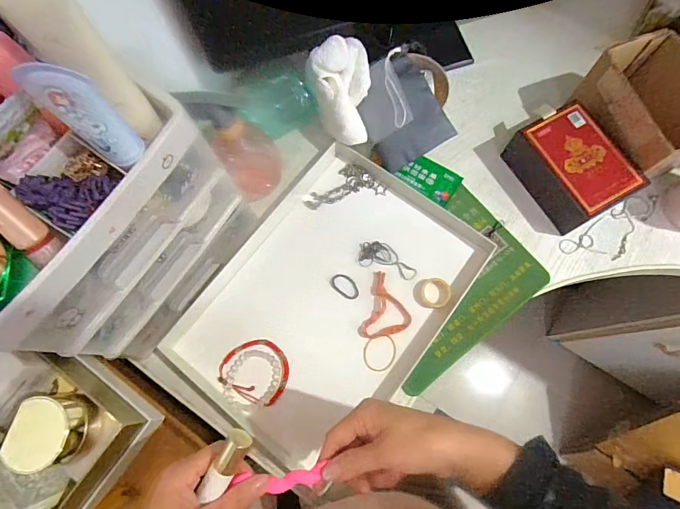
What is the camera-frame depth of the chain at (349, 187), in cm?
54.3
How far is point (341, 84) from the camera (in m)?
0.482
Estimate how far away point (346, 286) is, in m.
0.497
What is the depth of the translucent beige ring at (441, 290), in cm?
48.8
